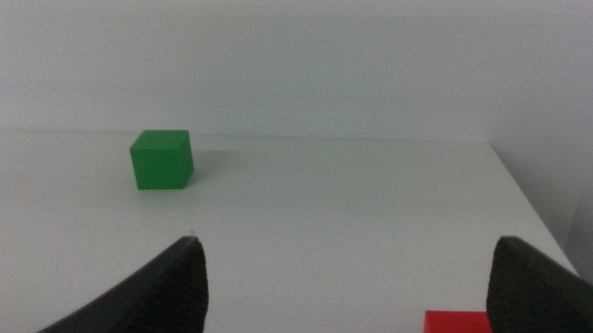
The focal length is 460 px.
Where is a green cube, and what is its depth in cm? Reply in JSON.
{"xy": [160, 149], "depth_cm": 50.2}
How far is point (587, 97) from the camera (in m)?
0.627
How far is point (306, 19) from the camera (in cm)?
58.7
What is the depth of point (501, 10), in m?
0.581
